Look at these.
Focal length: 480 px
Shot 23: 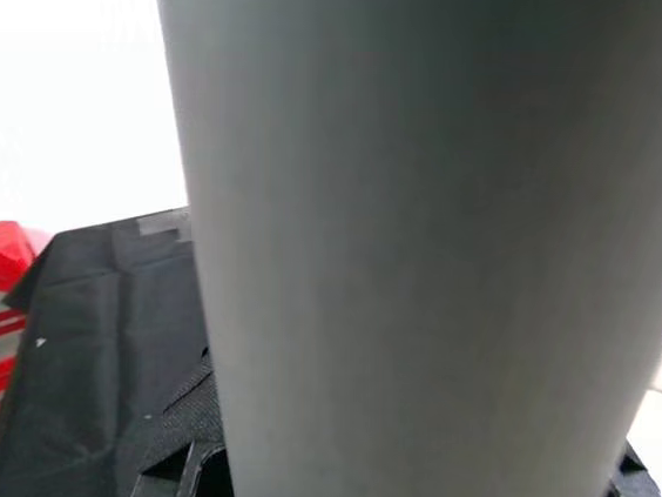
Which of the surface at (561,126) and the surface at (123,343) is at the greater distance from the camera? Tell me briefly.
Looks like the surface at (123,343).
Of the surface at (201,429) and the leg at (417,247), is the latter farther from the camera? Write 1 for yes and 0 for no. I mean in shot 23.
0
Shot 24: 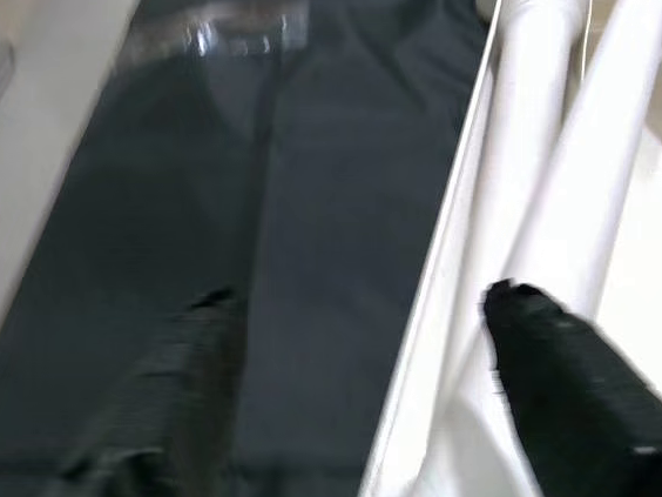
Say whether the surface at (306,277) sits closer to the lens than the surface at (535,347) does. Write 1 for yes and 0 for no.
0
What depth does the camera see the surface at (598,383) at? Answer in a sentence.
I'd estimate 68mm.
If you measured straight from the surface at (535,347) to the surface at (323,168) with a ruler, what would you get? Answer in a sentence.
I get 233mm.
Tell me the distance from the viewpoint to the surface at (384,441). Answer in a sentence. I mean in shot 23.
It's 52mm away.
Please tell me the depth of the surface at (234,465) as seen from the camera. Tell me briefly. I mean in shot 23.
About 60mm from the camera.
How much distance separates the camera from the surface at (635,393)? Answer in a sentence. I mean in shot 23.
The depth is 54mm.
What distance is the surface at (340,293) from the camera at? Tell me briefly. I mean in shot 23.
Approximately 45mm.
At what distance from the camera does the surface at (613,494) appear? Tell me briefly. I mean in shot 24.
About 63mm from the camera.
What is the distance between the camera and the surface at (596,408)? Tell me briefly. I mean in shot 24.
65mm, roughly.
